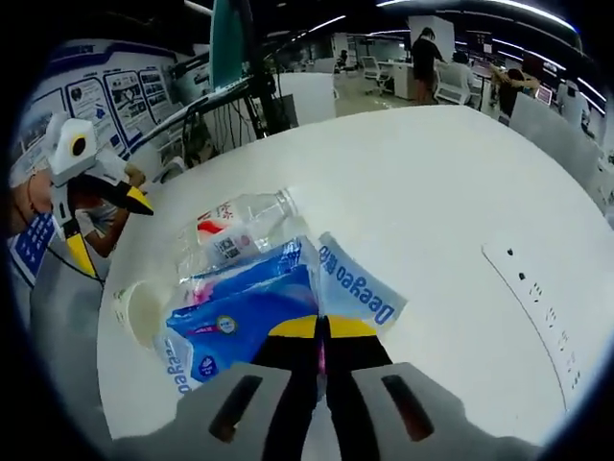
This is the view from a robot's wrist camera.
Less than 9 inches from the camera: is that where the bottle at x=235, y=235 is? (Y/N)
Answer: Y
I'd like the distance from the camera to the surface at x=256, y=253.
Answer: 19.3 centimeters
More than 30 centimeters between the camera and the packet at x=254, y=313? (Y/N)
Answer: N
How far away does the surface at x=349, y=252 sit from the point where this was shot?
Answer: 19.8 centimeters
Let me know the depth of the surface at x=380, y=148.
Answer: 33.2 centimeters
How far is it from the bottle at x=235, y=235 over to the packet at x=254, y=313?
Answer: 7.6 centimeters
